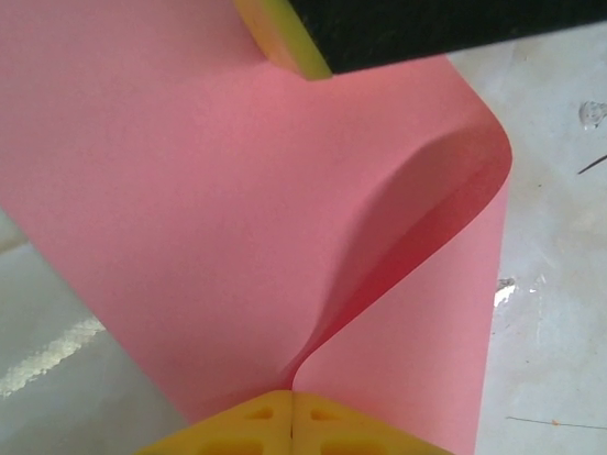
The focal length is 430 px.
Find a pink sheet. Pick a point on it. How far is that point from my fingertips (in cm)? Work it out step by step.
Where the fingertips would meet: at (293, 414), depth ≈ 9.4 cm
Pink sheet: at (268, 230), depth ≈ 9.6 cm
Ahead = object depth − fingertip depth = 9.6 − 9.4 = 0.2 cm
Right of the fingertips ≈ -0.5 cm
Down from the fingertips ≈ -4.0 cm
Total distance = √(ahead² + right² + down²) = √(0.2² + (-0.5)² + (-4.0)²) = 4.0 cm
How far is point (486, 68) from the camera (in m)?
0.102
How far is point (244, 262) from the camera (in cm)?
9.6
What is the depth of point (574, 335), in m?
0.112
